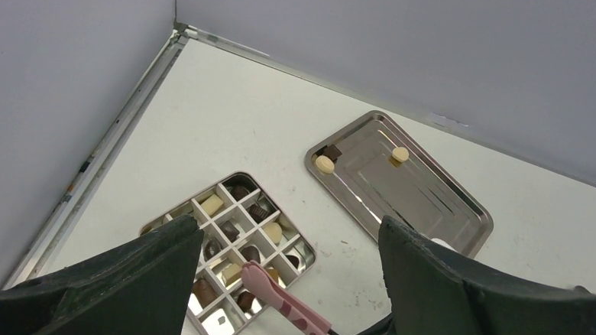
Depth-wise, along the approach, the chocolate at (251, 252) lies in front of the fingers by 14.1 centimeters.
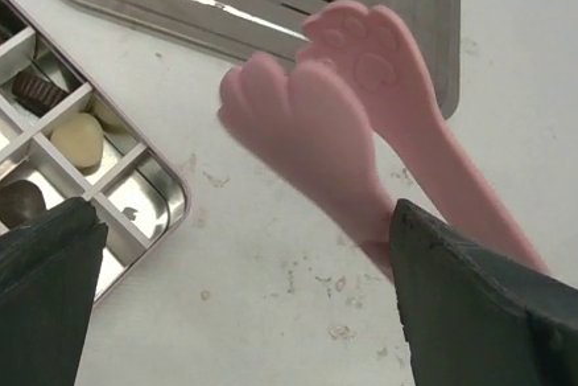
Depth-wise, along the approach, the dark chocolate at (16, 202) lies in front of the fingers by 8.8 centimeters.
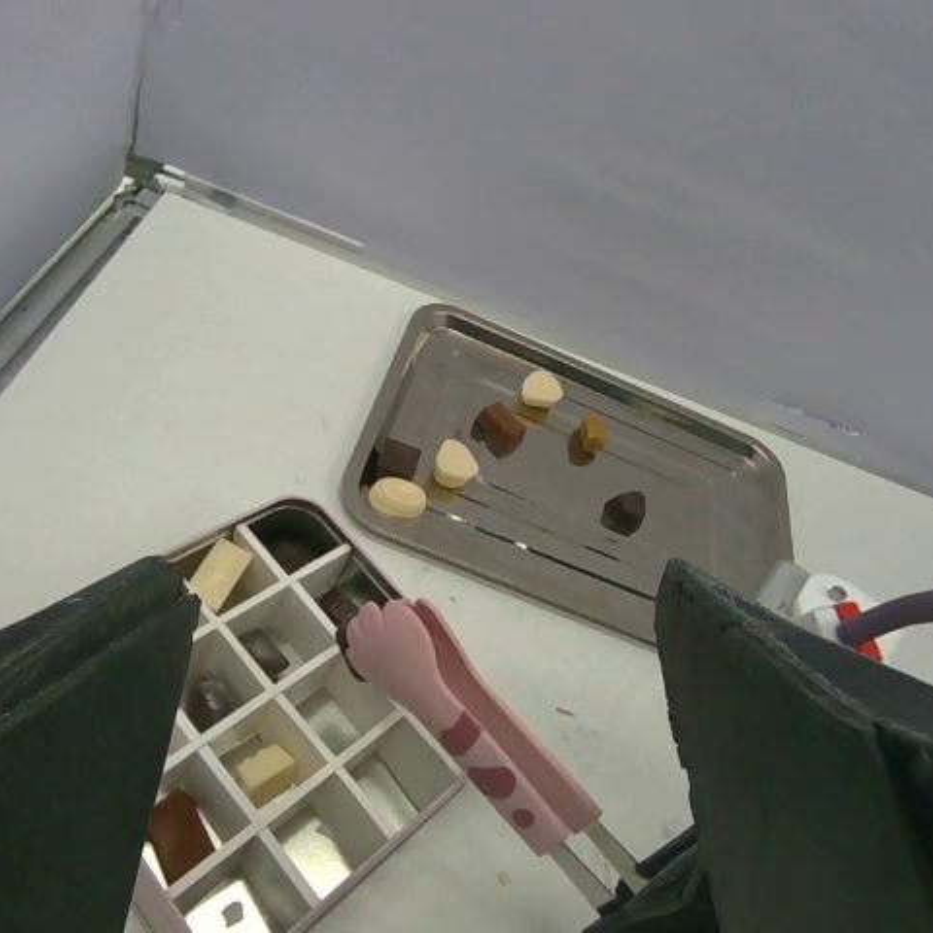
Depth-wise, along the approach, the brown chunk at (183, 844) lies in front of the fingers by 2.5 centimeters.
